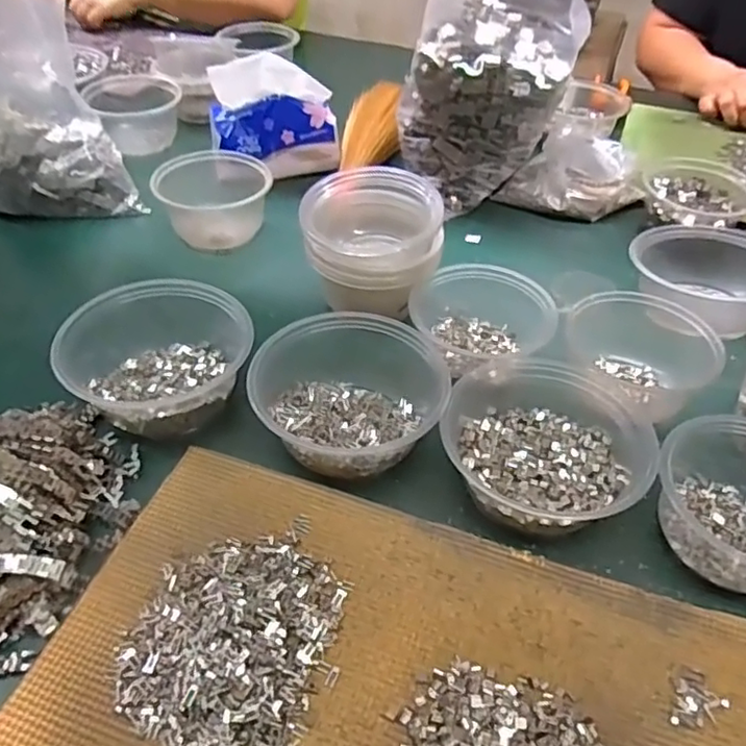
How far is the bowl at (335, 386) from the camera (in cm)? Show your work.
Endpoints: (246, 390), (451, 390)
Physical size: about 14.7 cm
Size in pixels = 451 - 246 = 205 px
Focal length: about 650 px
Distance from the camera = focal length * physical size / size in pixels = 650 * 14.7 / 205 = 46.6 cm
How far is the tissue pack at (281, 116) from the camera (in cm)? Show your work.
Endpoints: (210, 117), (336, 117)
Physical size: about 14.1 cm
Size in pixels = 336 - 210 = 126 px
Distance from the camera = focal length * physical size / size in pixels = 650 * 14.1 / 126 = 72.7 cm
